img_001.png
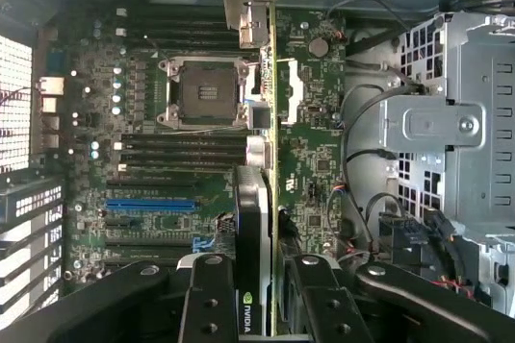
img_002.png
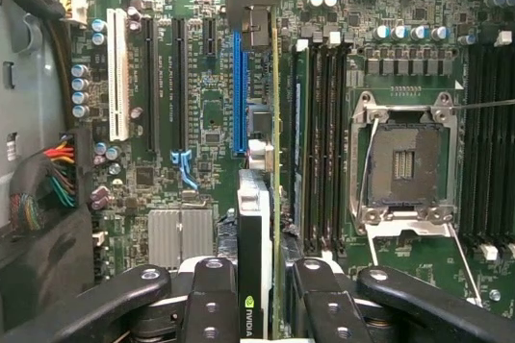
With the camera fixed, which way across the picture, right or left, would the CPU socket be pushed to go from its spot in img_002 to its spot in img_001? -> left
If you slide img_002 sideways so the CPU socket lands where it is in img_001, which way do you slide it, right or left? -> left
